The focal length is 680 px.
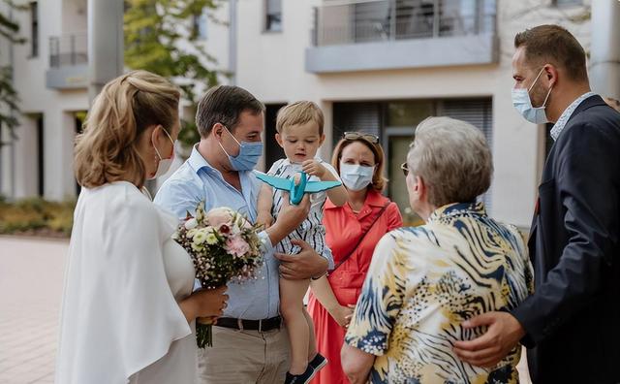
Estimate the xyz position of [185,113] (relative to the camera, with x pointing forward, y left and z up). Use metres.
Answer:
(19.89, 3.65, 2.29)

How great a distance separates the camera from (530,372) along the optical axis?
287 centimetres

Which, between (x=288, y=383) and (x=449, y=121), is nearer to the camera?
(x=449, y=121)

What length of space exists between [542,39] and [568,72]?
0.58 ft

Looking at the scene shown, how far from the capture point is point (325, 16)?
19125 millimetres

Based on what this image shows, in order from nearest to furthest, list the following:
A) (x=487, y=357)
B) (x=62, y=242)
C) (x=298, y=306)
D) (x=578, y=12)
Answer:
(x=487, y=357)
(x=298, y=306)
(x=578, y=12)
(x=62, y=242)

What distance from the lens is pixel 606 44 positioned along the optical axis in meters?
4.84

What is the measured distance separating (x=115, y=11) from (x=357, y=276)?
2602mm

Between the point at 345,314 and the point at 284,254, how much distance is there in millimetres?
1062

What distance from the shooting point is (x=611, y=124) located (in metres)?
2.63

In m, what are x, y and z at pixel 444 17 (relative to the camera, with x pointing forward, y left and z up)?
(17.50, -3.46, 4.49)

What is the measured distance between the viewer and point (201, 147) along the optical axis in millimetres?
3285

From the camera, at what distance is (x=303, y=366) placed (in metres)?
3.37

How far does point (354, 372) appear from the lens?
238cm

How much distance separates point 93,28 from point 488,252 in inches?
144

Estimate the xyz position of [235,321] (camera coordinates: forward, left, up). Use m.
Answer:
(3.16, 0.35, -0.60)

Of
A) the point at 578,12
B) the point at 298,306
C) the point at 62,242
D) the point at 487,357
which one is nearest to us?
the point at 487,357

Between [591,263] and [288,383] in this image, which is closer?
[591,263]

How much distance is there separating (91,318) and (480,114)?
16271 millimetres

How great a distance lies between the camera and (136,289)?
94.4 inches

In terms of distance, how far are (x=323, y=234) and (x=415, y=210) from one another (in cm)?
126

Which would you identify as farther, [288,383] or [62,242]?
[62,242]

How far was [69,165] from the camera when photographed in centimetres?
2497
